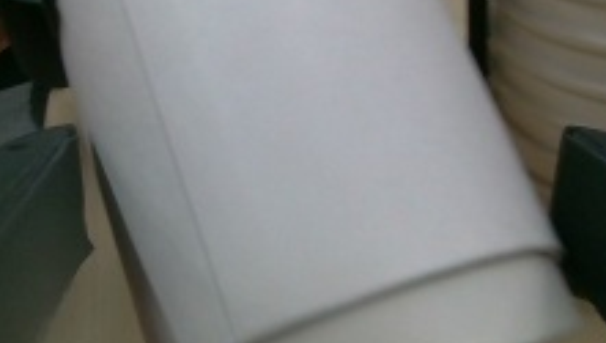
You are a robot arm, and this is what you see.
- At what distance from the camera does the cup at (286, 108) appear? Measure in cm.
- 8.4 centimetres.
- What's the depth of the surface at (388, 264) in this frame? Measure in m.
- 0.079 metres.
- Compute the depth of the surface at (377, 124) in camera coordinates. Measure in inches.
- 2.9 inches.
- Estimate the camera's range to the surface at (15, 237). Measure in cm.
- 7.1 centimetres.
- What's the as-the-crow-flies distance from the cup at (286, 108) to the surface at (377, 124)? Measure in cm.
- 1.6 centimetres.
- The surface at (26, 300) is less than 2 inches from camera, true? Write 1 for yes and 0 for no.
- 0
